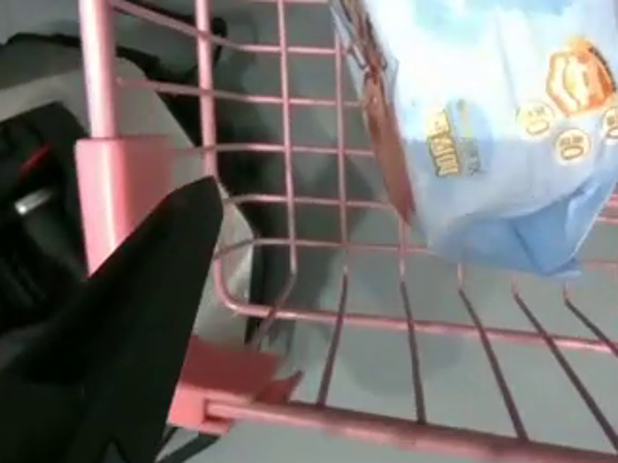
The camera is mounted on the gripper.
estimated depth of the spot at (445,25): 16.5 cm
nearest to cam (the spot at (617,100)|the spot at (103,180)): The spot at (617,100)
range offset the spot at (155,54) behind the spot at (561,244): 66.7 cm
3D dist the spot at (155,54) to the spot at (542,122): 75.5 cm
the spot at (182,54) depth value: 87.0 cm
